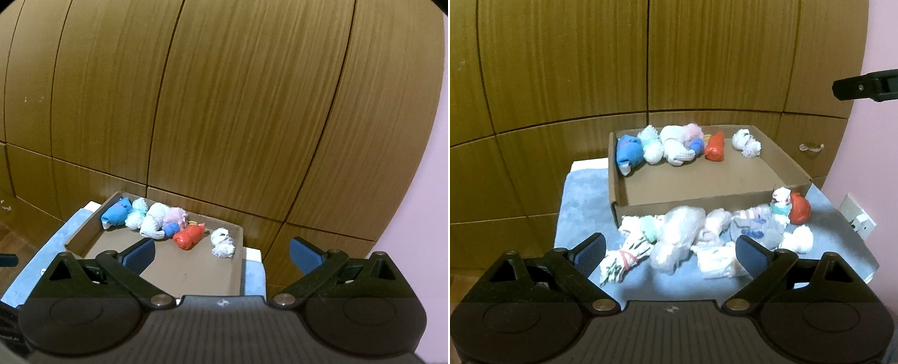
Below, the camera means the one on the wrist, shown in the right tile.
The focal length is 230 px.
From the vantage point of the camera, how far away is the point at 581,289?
65 mm

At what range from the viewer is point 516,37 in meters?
0.271

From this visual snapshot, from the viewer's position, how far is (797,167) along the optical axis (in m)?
0.358

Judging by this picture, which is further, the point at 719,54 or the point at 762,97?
the point at 762,97

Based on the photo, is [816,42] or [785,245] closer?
[785,245]

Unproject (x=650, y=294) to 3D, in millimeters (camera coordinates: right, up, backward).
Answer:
(-25, -122, -222)

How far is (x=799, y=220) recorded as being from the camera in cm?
28.4

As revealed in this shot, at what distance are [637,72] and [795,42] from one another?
36.4 centimetres

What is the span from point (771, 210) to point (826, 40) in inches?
18.71

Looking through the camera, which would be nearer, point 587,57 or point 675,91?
point 587,57

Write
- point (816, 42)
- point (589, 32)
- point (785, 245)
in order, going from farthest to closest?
point (816, 42) → point (589, 32) → point (785, 245)

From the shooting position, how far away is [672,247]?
0.227m

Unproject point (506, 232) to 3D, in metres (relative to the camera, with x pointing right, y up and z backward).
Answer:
(-0.510, -0.156, -0.536)

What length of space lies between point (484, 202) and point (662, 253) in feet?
1.880

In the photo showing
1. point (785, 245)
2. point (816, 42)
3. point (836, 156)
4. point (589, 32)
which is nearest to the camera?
point (785, 245)

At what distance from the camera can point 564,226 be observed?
29.5 cm

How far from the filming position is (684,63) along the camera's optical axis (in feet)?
1.271

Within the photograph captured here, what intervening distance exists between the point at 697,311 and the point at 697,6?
0.445m

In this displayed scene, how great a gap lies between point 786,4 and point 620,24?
350 millimetres

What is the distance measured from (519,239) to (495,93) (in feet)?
1.477

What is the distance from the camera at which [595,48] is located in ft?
1.099

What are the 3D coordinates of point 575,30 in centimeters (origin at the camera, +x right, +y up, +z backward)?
(-17.3, 26.8, -30.3)

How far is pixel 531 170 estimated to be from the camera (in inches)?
17.68
